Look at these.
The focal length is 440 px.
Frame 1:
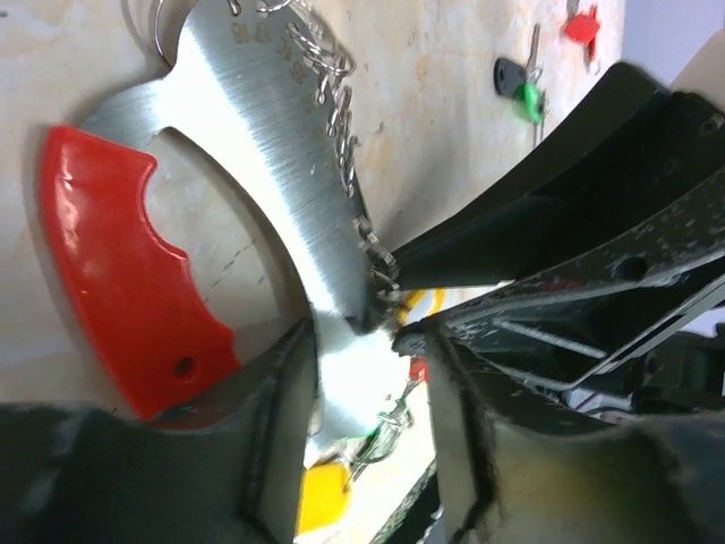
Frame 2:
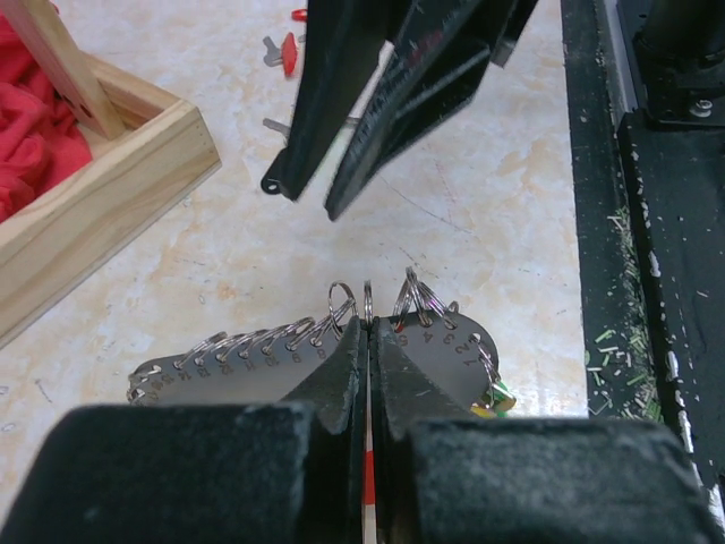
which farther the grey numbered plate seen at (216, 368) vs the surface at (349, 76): The grey numbered plate seen at (216, 368).
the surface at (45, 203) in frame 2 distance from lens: 0.246 m.
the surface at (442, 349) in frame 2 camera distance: 0.160 m.
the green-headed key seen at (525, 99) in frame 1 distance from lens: 0.282 m.
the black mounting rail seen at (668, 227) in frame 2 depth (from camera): 0.272 m.
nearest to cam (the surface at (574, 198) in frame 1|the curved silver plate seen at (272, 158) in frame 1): The curved silver plate seen at (272, 158) in frame 1.
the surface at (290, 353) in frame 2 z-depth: 0.172 m.
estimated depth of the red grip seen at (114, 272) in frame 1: 0.096 m.
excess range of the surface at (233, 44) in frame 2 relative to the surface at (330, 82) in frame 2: 0.299 m.
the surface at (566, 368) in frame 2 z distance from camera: 0.229 m.
